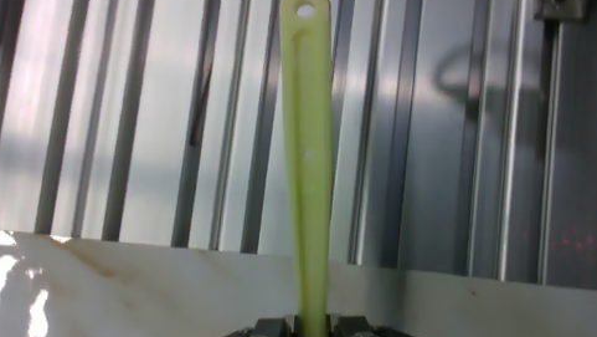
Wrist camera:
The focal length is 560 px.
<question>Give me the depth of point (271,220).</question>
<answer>32.1 cm</answer>
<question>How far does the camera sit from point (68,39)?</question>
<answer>34.6 cm</answer>
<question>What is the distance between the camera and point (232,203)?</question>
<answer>32.4 cm</answer>
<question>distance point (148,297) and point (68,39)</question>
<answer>16.2 cm</answer>
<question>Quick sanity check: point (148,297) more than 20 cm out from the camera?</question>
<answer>Yes</answer>
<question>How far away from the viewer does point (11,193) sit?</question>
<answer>33.5 cm</answer>
